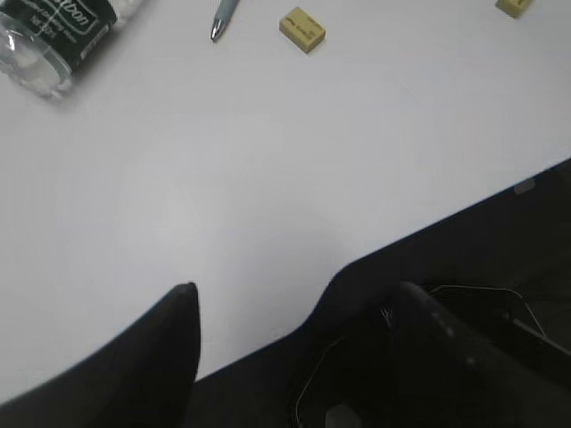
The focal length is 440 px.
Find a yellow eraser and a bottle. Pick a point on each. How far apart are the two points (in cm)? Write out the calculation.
Yellow eraser: pixel (298, 26), depth ≈ 34.7 cm
Bottle: pixel (48, 36), depth ≈ 29.1 cm
Gap across the image ≈ 16.8 cm
Depth gap = 34.7 - 29.1 = 5.6 cm
Straight-line distance = sqrt(gap across the image^2 + depth gap^2) = sqrt(16.8^2 + 5.6^2) = 17.7 cm
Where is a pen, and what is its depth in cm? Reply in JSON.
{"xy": [220, 15], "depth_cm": 34.9}
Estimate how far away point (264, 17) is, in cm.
35.9
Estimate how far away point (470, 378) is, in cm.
7.5
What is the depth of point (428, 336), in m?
0.09
